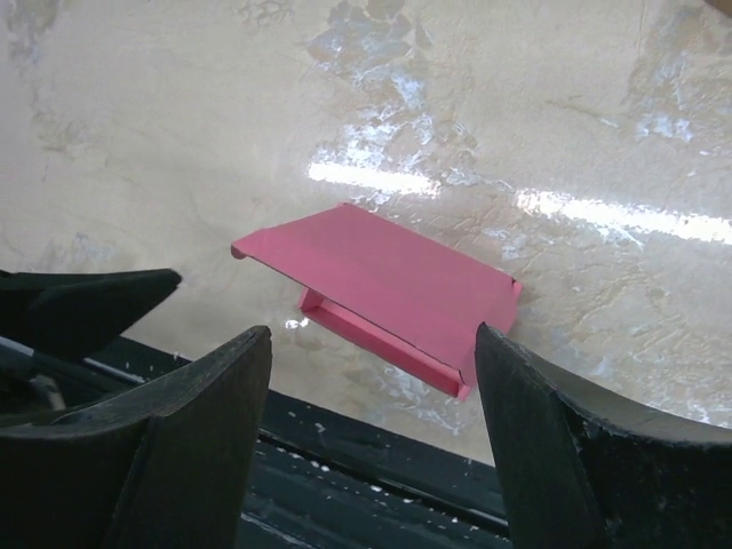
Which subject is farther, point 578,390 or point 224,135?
point 224,135

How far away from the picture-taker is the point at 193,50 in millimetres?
383

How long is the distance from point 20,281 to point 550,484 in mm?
246

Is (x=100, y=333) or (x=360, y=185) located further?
(x=360, y=185)

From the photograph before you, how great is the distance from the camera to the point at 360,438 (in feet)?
1.073

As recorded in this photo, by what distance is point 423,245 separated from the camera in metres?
0.284

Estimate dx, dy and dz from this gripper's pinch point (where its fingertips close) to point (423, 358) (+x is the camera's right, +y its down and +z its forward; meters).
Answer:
(0.035, 0.035, 0.160)

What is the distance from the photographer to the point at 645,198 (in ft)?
0.855

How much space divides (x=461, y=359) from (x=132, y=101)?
0.395 metres

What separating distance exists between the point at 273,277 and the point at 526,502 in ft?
0.936

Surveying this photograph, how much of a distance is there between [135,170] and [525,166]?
0.339 metres

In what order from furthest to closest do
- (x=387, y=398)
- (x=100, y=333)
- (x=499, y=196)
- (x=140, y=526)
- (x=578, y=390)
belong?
1. (x=387, y=398)
2. (x=499, y=196)
3. (x=100, y=333)
4. (x=578, y=390)
5. (x=140, y=526)

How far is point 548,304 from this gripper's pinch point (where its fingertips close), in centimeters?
17.1

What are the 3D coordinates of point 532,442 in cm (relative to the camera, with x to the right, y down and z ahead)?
(3.3, 3.3, 9.3)

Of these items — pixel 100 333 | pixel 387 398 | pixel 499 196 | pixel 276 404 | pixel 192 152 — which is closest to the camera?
pixel 100 333

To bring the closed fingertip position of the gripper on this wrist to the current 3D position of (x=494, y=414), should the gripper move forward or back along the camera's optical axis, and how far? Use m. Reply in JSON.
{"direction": "back", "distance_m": 0.029}

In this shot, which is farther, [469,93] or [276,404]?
[276,404]

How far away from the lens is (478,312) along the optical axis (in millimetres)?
220

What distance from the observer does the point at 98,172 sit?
0.426 m

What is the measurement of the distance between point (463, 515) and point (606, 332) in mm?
152

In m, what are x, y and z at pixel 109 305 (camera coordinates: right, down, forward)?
(-0.145, 0.013, 0.243)

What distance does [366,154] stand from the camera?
1.066 feet

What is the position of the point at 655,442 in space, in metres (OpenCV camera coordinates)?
(0.033, 0.019, 0.052)

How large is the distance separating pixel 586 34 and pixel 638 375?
0.208 metres

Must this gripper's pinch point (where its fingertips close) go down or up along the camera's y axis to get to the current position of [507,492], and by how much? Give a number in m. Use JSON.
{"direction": "down", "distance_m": 0.034}

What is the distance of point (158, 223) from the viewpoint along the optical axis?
1.304ft

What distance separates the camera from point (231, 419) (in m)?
0.107
